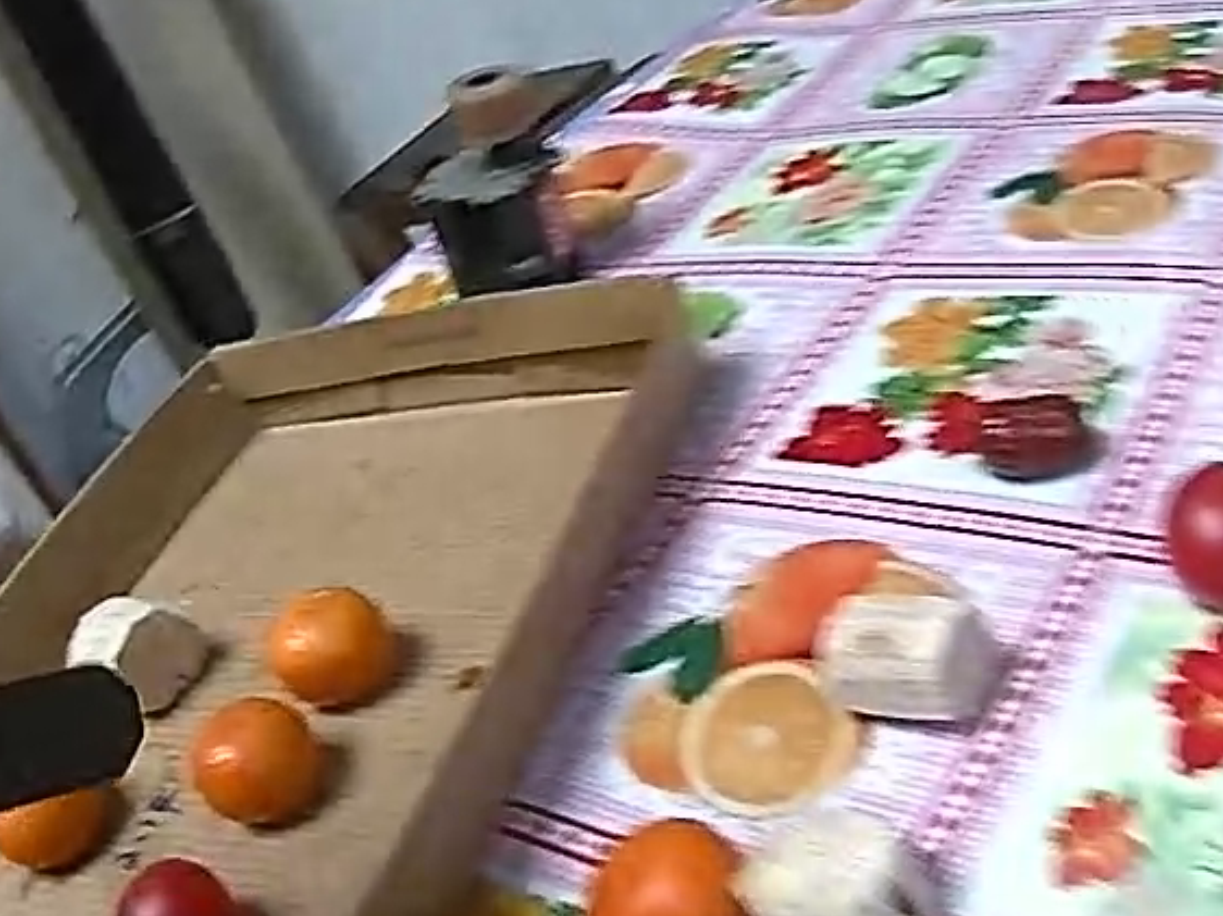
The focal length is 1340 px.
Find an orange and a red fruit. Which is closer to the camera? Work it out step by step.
Orange: at (253, 764), depth: about 32.1 cm
Red fruit: at (1221, 518), depth: about 27.1 cm
Compare the depths: 27.1 < 32.1
Closer to the camera: red fruit
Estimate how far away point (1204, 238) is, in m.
0.39
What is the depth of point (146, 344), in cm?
237.9
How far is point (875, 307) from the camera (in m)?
0.44
